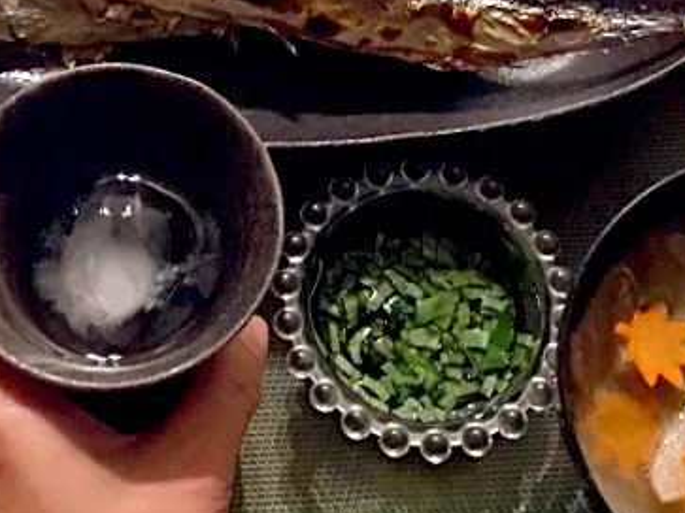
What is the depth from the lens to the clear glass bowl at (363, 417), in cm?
41.3
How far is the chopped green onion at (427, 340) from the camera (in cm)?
41.0
